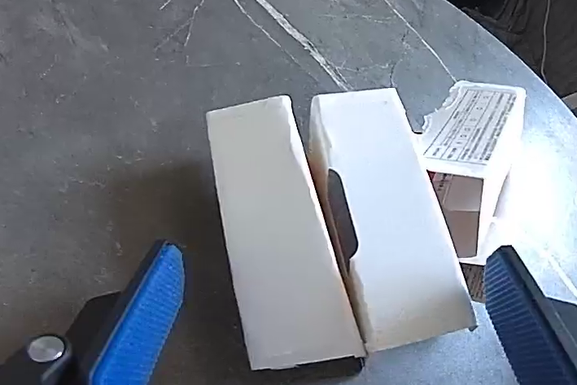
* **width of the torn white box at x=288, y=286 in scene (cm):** 2.6
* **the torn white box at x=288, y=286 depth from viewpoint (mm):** 118
